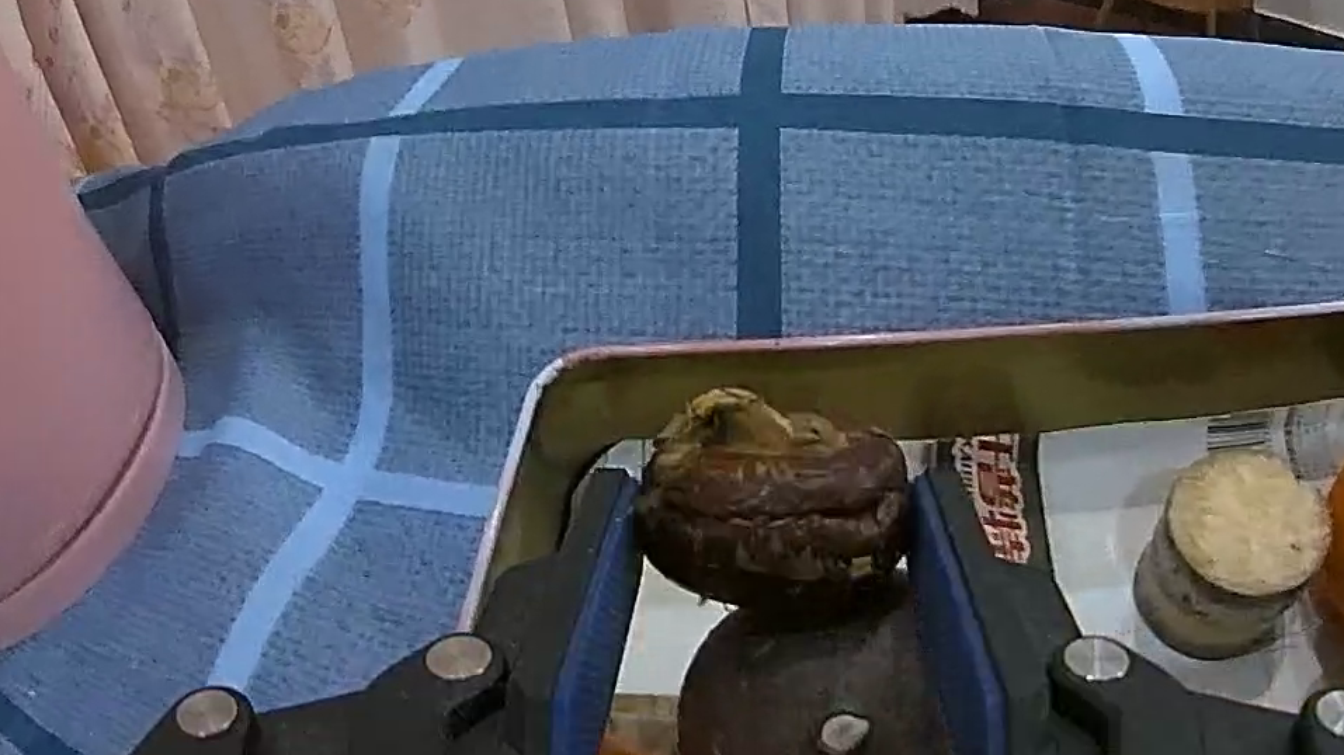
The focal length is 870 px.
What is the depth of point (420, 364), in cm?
21.3
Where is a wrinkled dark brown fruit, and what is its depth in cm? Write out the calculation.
Location: (777, 521)
Opposite edges: (642, 470), (903, 546)
Size in pixels = √((903 - 642)² + (546 - 470)²) = 272 px
Actual size ≈ 3.6 cm
Distance = focal length · actual size / size in pixels = 870 · 3.6 / 272 = 11.5 cm
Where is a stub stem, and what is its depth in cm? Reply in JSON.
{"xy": [848, 729], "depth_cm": 9.8}
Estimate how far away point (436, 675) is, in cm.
7.3
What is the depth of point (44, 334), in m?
0.163
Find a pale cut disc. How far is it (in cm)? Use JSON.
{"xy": [1244, 524], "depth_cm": 13.3}
